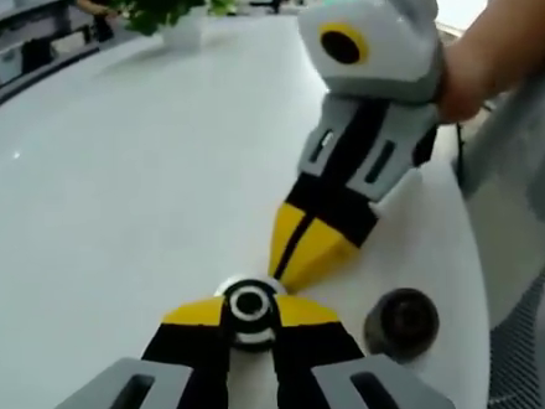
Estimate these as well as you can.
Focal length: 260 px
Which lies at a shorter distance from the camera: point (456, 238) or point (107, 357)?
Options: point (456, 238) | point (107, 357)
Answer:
point (107, 357)
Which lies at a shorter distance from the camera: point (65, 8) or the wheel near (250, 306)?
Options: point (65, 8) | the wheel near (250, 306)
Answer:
the wheel near (250, 306)
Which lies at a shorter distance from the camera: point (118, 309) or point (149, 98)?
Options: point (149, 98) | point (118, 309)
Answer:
point (118, 309)
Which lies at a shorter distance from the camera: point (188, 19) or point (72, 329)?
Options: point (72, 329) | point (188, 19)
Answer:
point (72, 329)
